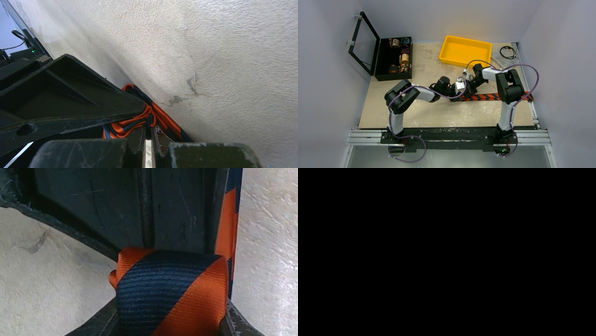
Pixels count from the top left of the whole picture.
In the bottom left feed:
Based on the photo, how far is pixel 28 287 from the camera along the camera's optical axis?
0.167 metres

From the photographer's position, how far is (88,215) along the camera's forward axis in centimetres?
11.9

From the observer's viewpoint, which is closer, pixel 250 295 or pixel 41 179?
pixel 41 179

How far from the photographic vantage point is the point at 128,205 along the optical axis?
118 mm

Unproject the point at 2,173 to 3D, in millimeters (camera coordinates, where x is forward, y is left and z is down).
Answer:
(103, 38, -21)

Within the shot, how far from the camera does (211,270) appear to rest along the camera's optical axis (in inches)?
4.68

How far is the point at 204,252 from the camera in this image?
0.417ft

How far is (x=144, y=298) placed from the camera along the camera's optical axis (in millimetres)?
119

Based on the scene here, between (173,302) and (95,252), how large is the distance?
0.208ft

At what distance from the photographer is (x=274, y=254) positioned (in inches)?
6.65

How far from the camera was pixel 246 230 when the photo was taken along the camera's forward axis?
0.564 ft

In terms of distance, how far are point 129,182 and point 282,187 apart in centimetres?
9.6

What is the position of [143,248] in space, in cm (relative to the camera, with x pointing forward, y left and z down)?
(12.7, 0.2, -0.1)

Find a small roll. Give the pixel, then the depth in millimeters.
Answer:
(170, 322), 118 millimeters

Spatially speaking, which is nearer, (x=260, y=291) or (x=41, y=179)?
(x=41, y=179)

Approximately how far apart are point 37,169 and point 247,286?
4.00 inches

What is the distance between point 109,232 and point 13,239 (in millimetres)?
67

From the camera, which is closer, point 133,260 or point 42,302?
point 133,260
